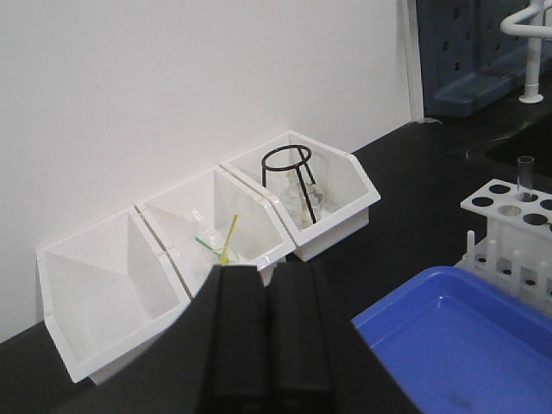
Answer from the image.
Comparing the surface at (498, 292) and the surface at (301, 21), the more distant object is the surface at (301, 21).
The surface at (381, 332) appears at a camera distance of 48.9 cm.
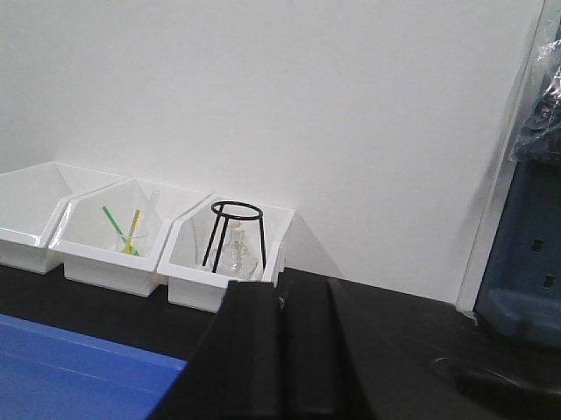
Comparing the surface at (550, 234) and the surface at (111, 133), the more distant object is the surface at (111, 133).
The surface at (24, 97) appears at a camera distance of 81.4 cm.
